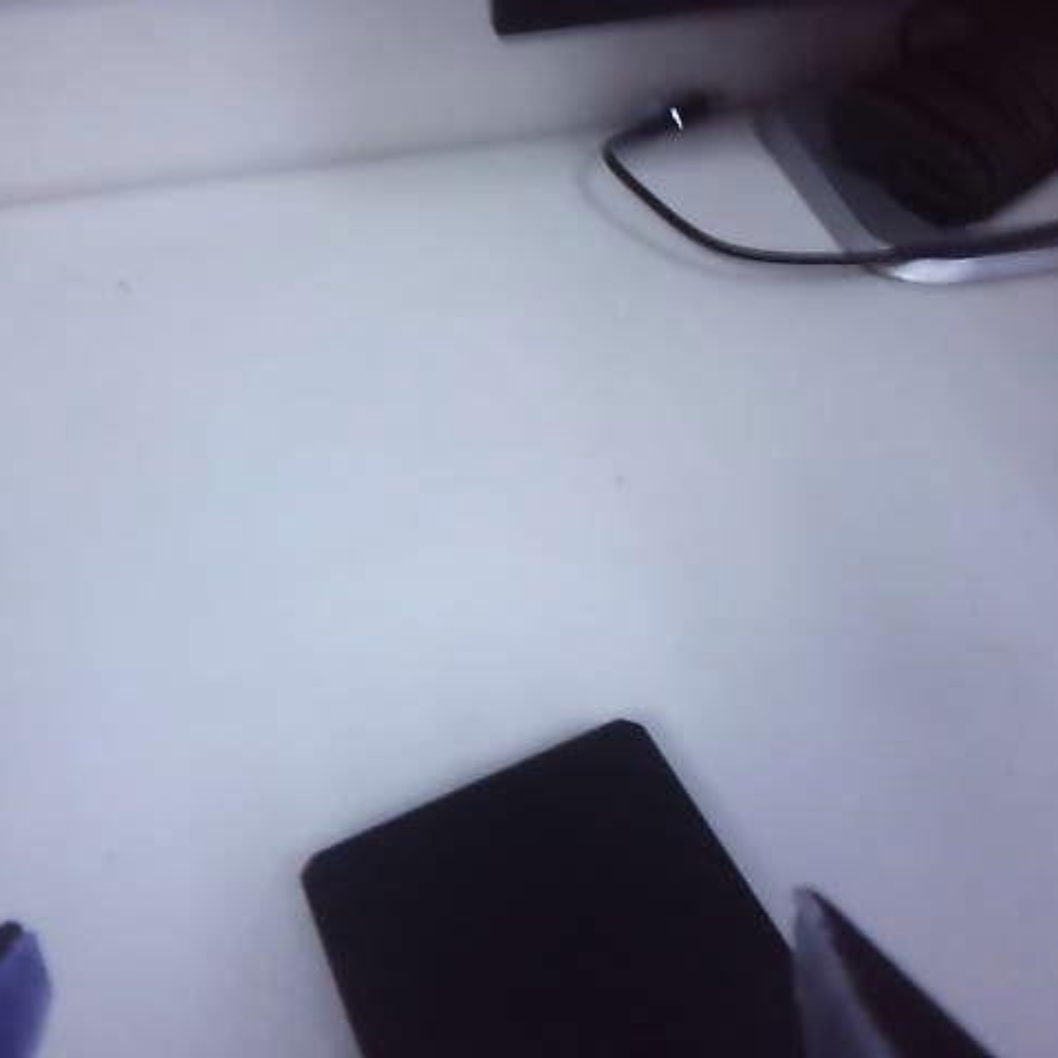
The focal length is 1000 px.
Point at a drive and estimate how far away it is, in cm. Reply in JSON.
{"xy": [545, 918], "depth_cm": 19.8}
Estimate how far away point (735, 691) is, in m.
0.24
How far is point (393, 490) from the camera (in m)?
0.29
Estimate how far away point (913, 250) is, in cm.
35.4
